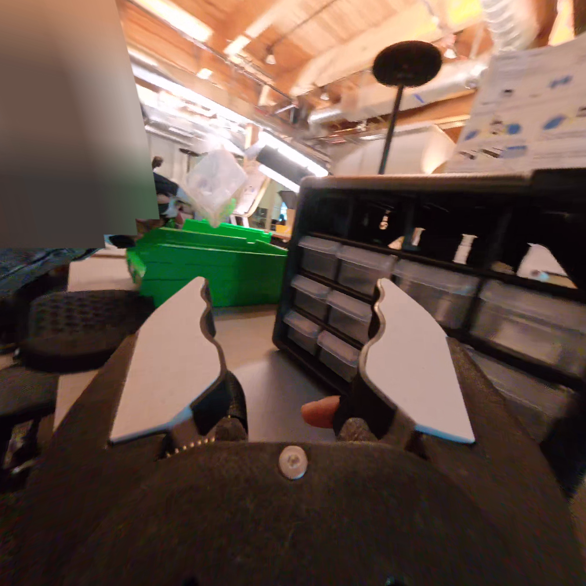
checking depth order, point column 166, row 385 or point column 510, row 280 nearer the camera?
Point column 166, row 385 is the nearer one.

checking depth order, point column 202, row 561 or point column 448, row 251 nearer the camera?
Point column 202, row 561 is the nearer one.

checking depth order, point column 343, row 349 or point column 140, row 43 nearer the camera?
Point column 343, row 349 is the nearer one.

